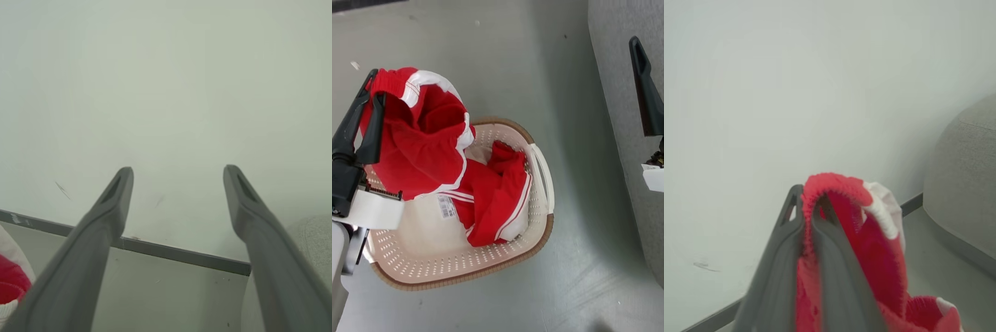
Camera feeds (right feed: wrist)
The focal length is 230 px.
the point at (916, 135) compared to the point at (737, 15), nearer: The point at (737, 15).
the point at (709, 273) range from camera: 16 inches.
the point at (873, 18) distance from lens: 15 inches.
